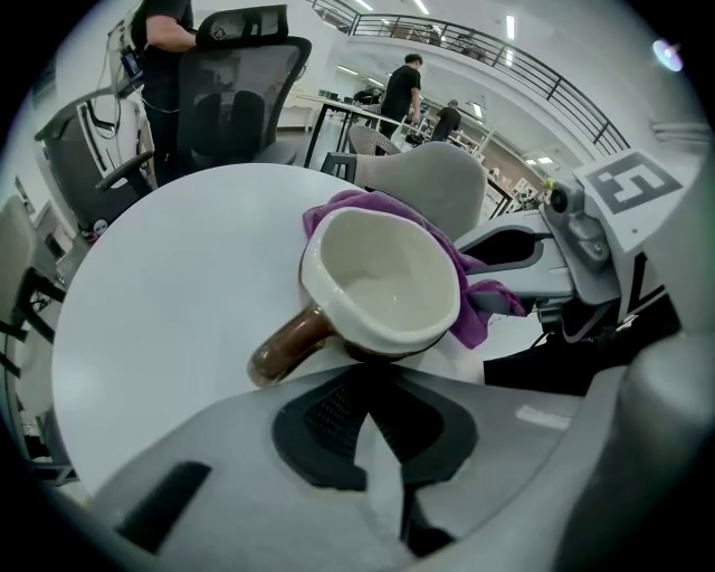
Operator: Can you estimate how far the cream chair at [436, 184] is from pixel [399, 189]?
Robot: 14.7 cm
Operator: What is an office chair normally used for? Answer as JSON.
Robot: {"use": "sitting on"}
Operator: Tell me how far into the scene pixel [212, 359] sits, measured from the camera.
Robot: 10.7 cm
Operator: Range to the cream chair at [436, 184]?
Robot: 53.8 cm
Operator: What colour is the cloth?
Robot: Purple
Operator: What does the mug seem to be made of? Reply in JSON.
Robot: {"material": "ceramic"}
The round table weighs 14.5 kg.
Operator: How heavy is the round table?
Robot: 14.5 kg
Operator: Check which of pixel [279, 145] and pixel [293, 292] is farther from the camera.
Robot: pixel [279, 145]
